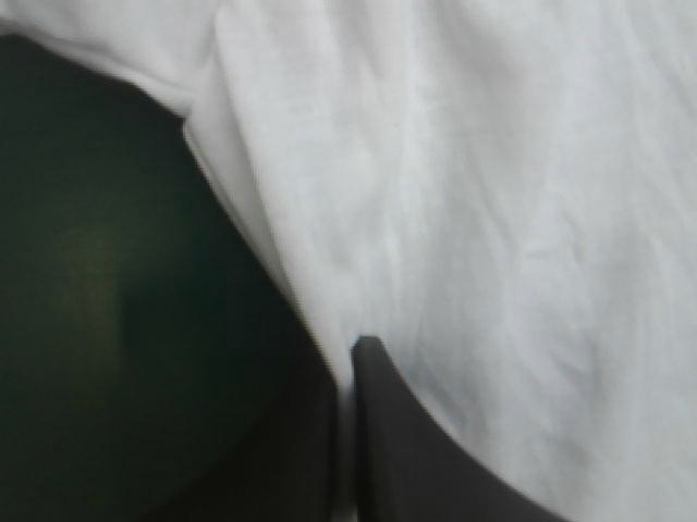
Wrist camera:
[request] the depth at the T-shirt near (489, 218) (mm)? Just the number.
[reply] 127
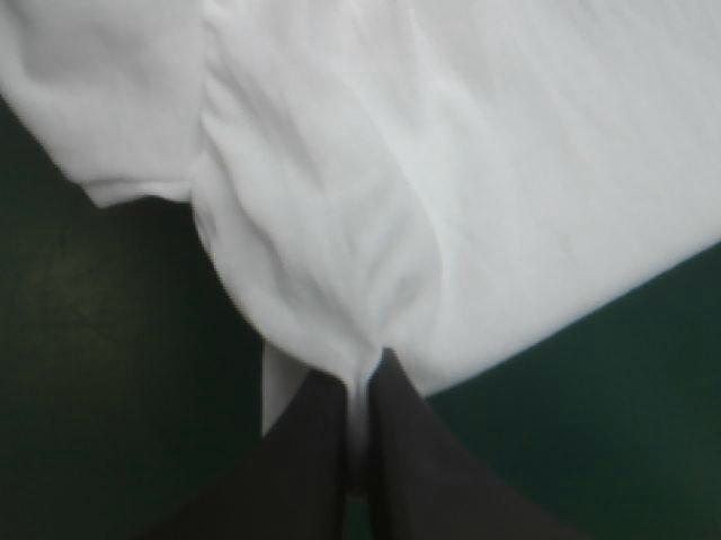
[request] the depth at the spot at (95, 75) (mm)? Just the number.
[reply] 112
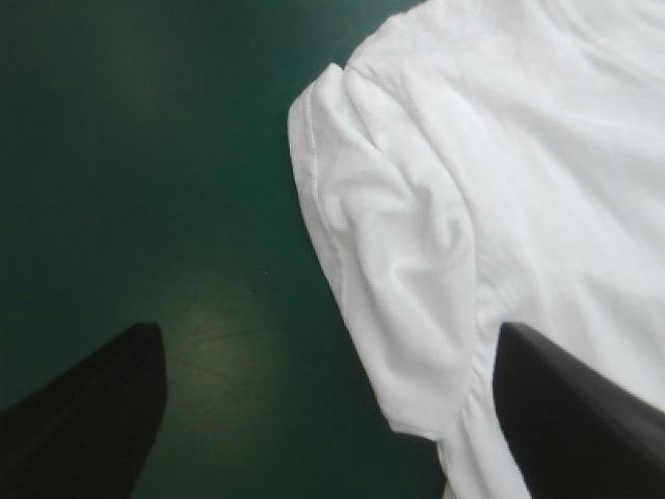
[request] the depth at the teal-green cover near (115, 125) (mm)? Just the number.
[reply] 304
